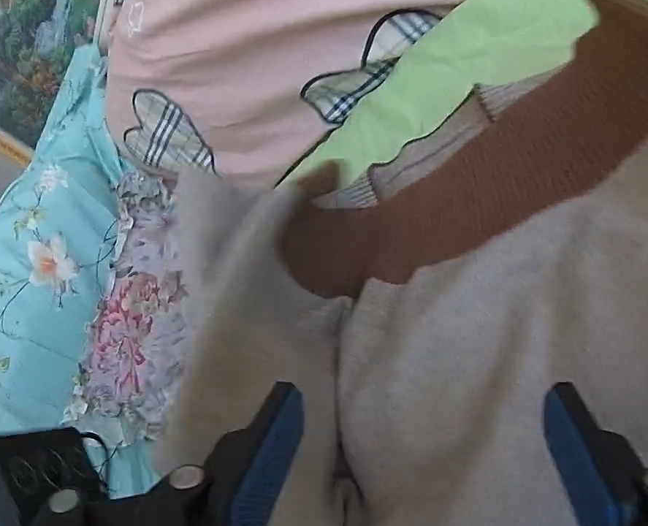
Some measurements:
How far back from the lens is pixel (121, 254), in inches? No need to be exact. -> 28 in
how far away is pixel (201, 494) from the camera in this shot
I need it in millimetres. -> 79 mm
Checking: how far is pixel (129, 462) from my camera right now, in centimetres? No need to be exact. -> 65 cm
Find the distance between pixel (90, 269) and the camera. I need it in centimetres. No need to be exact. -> 73 cm
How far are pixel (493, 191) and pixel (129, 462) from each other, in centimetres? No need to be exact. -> 70 cm
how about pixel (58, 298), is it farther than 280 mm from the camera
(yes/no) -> yes
